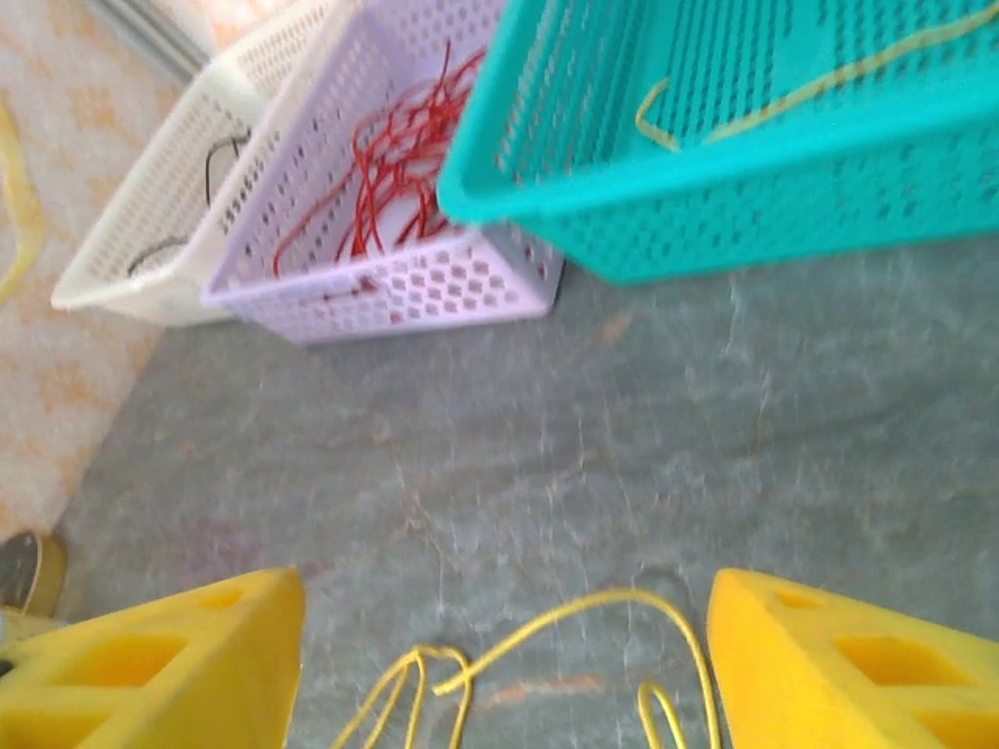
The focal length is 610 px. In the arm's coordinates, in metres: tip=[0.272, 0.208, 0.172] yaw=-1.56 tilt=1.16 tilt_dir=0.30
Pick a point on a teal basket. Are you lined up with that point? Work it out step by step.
Teal basket: at (885, 159)
Where the gripper would land if lowered vertically: (771, 709)
Gap right in the image: about 0.090 m
Gap up in the image: about 0.147 m
Image right, in the arm's axes = (cos(yaw), sin(yaw)) = (cos(-1.56), sin(-1.56)) = (0.011, -1.000)
Image up, in the arm's axes = (-sin(yaw), cos(yaw)) = (1.000, 0.011)
Move = gap right * image right + gap up * image up = 0.090 * (0.011, -1.000) + 0.147 * (1.000, 0.011) = (0.148, -0.088) m
New position = tip + move = (0.272, 0.208) + (0.148, -0.088) = (0.420, 0.120) m
Length of the move = sqrt(0.148^2 + (-0.088)^2) = 0.172 m
Lined up (within 0.02 m)? 0.172 >= 0.02, so no
